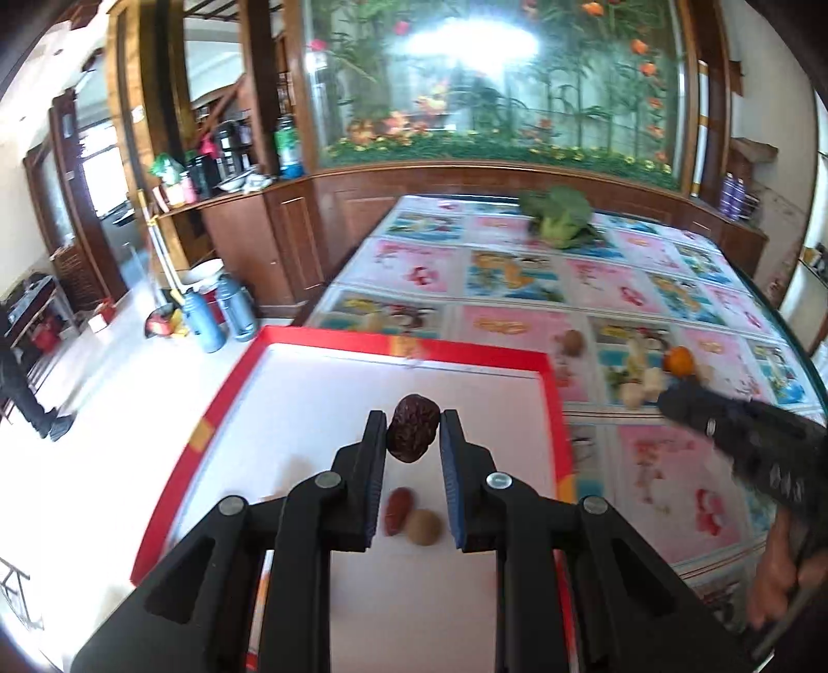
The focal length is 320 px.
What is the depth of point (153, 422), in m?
1.127
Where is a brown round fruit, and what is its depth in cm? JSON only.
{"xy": [424, 526], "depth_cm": 15.5}
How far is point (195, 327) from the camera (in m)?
1.363
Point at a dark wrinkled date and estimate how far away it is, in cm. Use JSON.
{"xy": [412, 430], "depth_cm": 11.7}
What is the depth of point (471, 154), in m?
1.152
